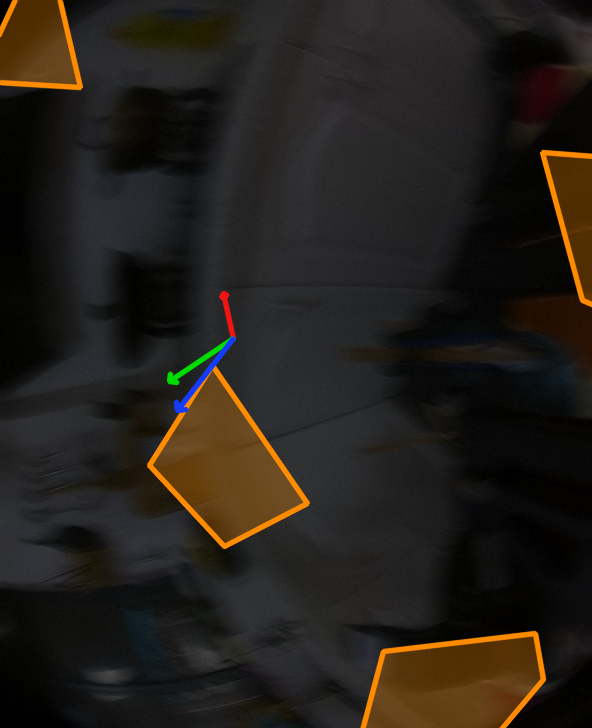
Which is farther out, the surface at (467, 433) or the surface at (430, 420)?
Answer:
The surface at (430, 420)
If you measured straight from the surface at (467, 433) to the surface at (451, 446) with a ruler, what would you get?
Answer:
98.4 cm
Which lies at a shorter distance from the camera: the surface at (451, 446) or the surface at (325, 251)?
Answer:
The surface at (325, 251)
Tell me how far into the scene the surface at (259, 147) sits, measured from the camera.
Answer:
31.2 cm
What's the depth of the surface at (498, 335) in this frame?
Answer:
6.7 cm
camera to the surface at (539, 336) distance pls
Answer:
17.2 cm
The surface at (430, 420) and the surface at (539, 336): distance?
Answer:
86.5 cm
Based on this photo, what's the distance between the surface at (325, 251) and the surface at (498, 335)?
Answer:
48.5 cm
